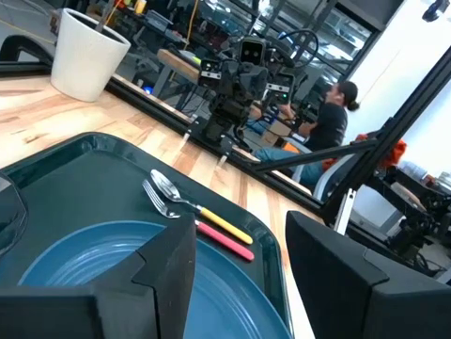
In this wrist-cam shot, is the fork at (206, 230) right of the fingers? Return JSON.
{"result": false}
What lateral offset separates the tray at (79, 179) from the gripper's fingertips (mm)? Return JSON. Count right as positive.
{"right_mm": -186}
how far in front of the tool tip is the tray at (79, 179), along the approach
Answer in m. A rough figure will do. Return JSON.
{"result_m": 0.27}
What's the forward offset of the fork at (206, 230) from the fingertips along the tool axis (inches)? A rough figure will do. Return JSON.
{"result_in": 11}
